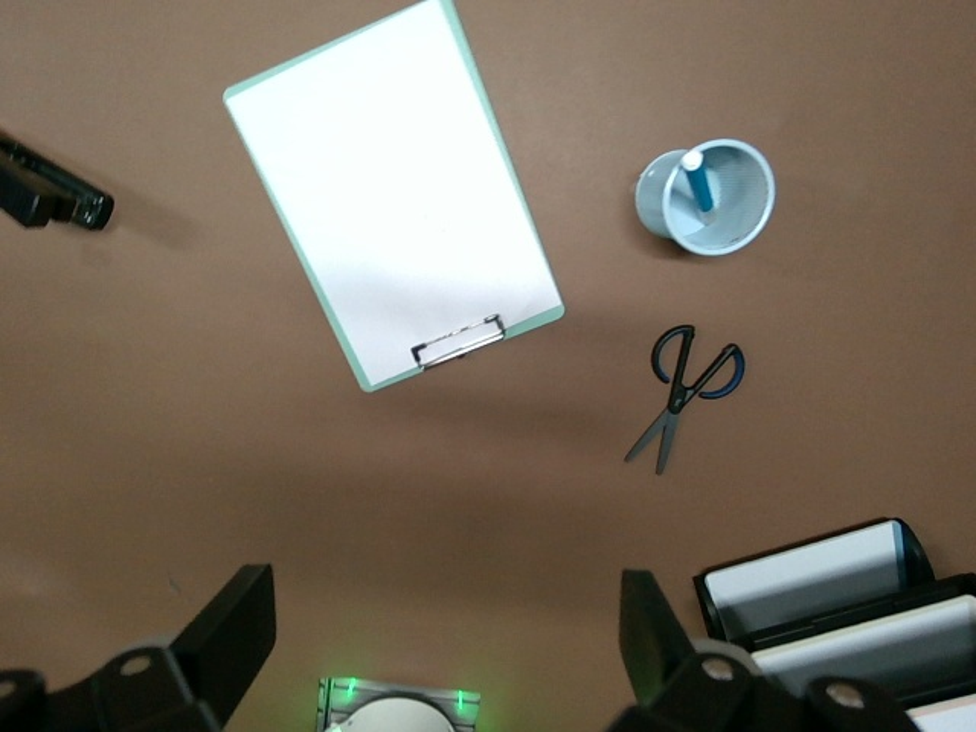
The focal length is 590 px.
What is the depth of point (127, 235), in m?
0.564
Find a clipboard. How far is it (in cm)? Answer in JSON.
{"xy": [371, 136], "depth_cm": 54.2}
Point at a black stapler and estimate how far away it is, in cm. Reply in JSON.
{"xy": [38, 191], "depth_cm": 47.4}
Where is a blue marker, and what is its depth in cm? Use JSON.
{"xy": [693, 163], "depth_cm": 44.1}
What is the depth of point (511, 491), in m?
0.644
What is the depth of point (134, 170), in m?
0.548
